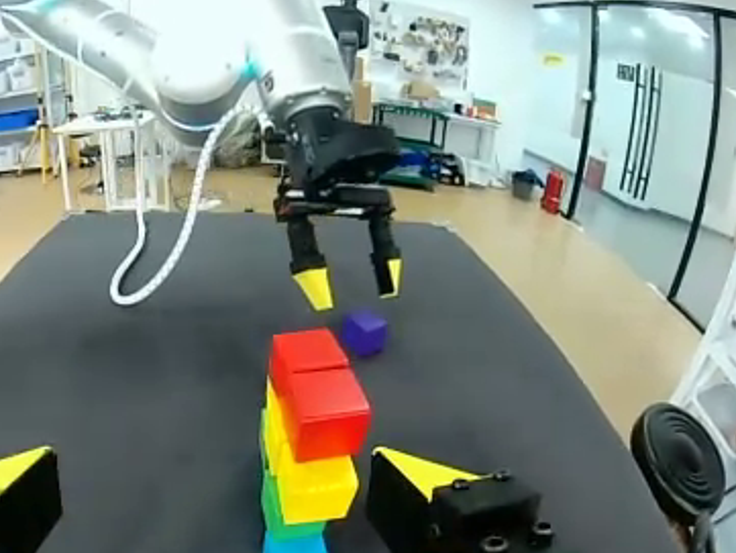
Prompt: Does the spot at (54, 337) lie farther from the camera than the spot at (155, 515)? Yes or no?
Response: yes

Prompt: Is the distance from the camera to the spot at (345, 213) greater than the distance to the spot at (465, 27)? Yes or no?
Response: no

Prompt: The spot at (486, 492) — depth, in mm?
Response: 74mm.

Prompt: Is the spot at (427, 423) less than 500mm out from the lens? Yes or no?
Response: yes

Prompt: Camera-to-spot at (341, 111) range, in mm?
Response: Around 405mm.

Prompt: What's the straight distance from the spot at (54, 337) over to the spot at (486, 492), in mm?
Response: Around 411mm, point to point.

